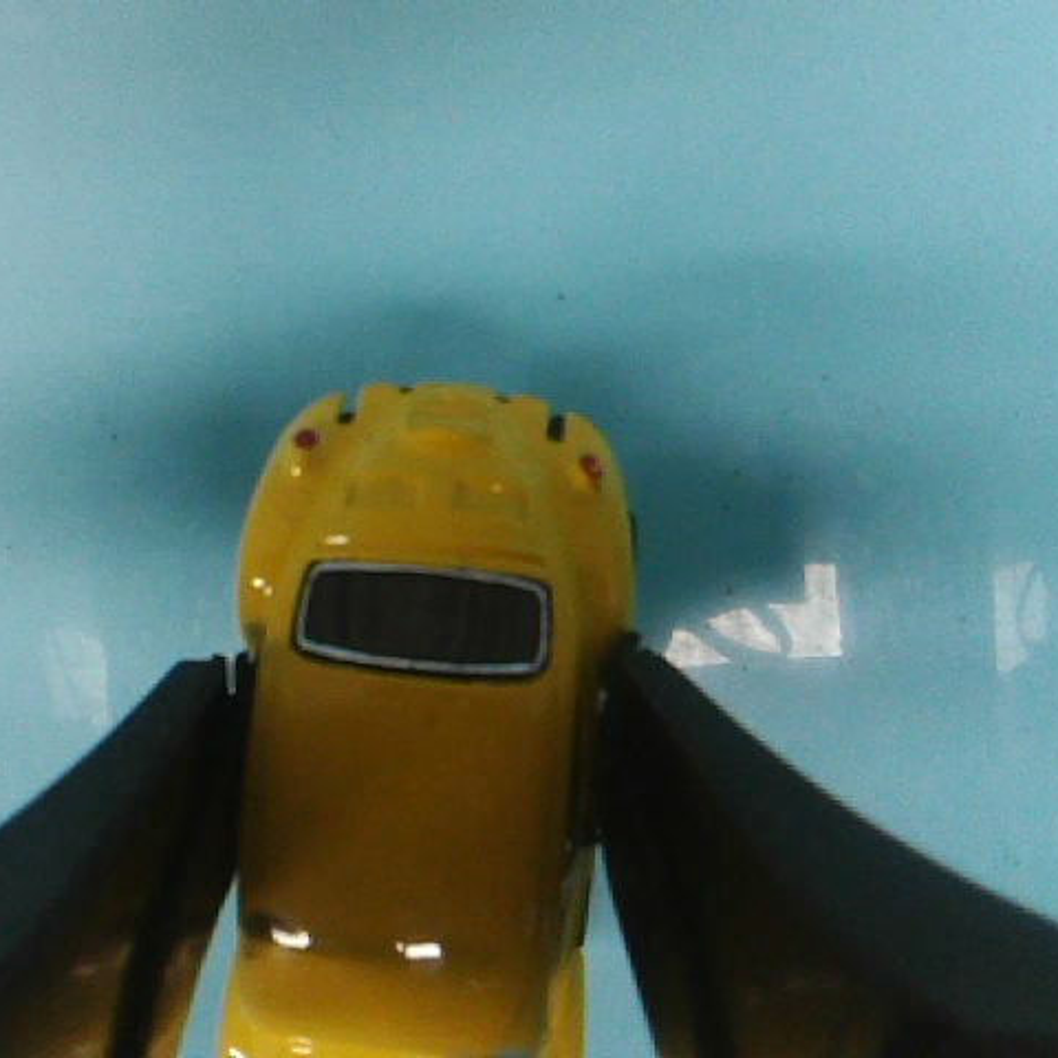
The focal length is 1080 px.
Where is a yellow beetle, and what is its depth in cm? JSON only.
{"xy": [439, 541], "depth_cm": 11.6}
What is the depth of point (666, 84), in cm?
16.9
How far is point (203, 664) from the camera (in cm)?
11.5
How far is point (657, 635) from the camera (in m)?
0.18
